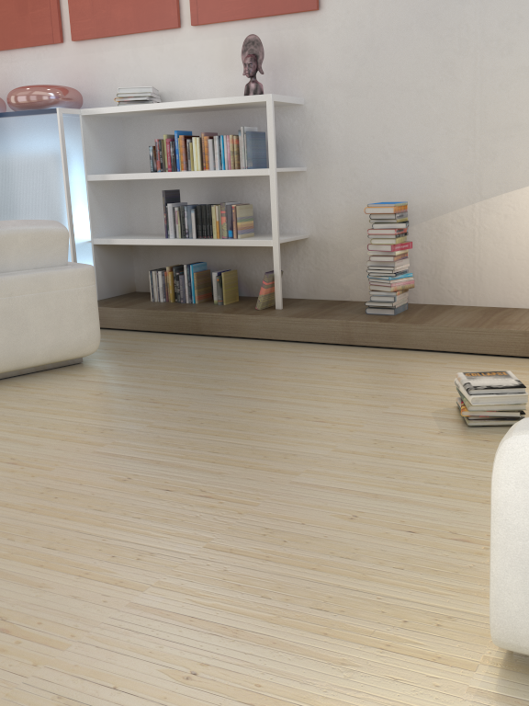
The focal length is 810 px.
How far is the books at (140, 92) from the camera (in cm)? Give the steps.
Opposite edges: (117, 91), (158, 91)
True size: about 30.1 cm
Size in pixels = 158 - 117 = 41 px
Distance = focal length * true size / size in pixels = 810 * 30.1 / 41 = 594.7 cm
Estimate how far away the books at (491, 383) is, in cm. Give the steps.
Opposite edges: (459, 384), (522, 382)
True size: about 27.1 cm
Size in pixels = sqrt((522 - 459)^2 + (384 - 382)^2) = 63 px
Distance = focal length * true size / size in pixels = 810 * 27.1 / 63 = 348.4 cm
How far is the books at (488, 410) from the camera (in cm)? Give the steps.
Opposite edges: (456, 403), (525, 411)
True size: about 30.5 cm
Size in pixels = sqrt((525 - 456)^2 + (411 - 403)^2) = 69 px
Distance = focal length * true size / size in pixels = 810 * 30.5 / 69 = 358.0 cm
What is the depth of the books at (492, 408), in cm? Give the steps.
Opposite edges: (456, 401), (525, 409)
True size: about 30.2 cm
Size in pixels = sqrt((525 - 456)^2 + (409 - 401)^2) = 69 px
Distance = focal length * true size / size in pixels = 810 * 30.2 / 69 = 354.5 cm
